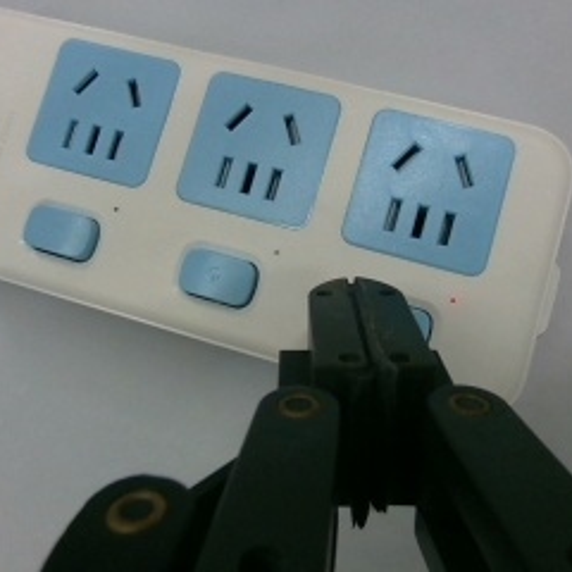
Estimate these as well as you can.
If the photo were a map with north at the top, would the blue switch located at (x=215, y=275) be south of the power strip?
yes

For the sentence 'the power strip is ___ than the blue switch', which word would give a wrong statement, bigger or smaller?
smaller

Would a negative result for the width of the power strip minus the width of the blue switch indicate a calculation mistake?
yes

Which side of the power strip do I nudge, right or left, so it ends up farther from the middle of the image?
right

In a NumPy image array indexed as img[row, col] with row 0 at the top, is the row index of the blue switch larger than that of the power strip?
yes

